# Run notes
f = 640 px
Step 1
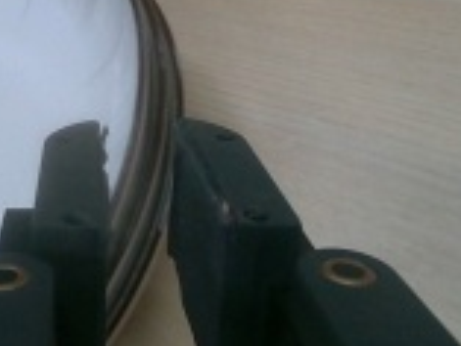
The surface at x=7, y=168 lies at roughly 0.19 m from the camera.
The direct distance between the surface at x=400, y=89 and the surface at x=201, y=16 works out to 0.07 m.
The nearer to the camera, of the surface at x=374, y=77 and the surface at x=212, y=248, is the surface at x=212, y=248.
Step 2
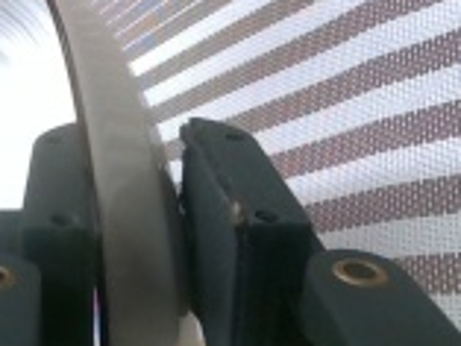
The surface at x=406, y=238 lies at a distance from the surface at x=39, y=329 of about 0.17 m.
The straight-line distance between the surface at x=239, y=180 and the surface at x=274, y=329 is 0.02 m.
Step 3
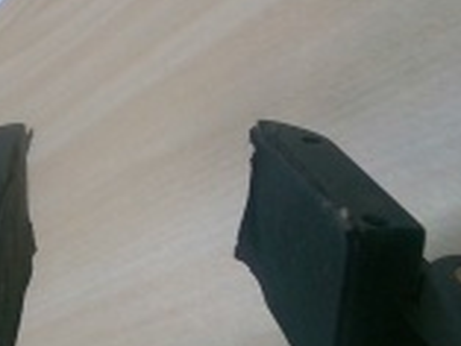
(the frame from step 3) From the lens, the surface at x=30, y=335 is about 0.20 m away.
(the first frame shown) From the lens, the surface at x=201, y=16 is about 0.21 m away.
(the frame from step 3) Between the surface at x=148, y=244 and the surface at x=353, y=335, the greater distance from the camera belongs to the surface at x=148, y=244.
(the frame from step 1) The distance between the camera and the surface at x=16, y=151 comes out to 0.19 m.
